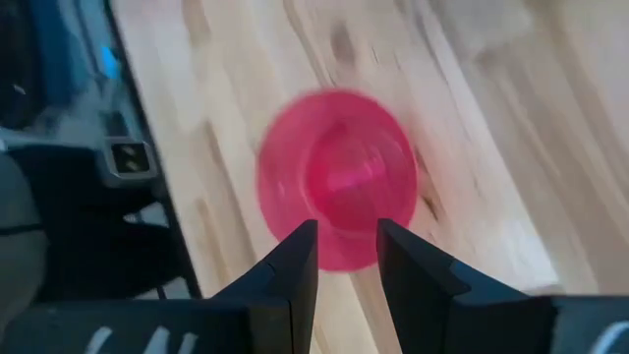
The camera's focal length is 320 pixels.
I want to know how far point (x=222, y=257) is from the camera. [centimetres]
Point (x=222, y=257) sits about 32.5 cm away.
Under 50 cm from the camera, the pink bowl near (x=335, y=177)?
Yes.
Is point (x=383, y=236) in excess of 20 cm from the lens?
No.
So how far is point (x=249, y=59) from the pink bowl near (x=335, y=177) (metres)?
Looks like 0.141 m.
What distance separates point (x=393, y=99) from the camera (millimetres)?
About 226 mm.
